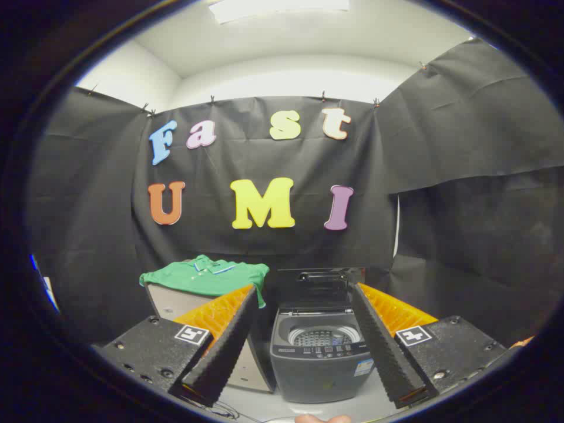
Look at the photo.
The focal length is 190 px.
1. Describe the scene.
A two-jawed gripper with orange parts points toward a small dark washing machine with its lid open, next to a green shirt draped over a pale surface. Black fabric hangs around the area, with colourful letters attached to it. White walls and a bright ceiling light show above the fabric.
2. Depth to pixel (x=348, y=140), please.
1052 mm.
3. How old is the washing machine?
Can't tell from the photo.
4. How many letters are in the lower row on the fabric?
There are three letters in the lower row.
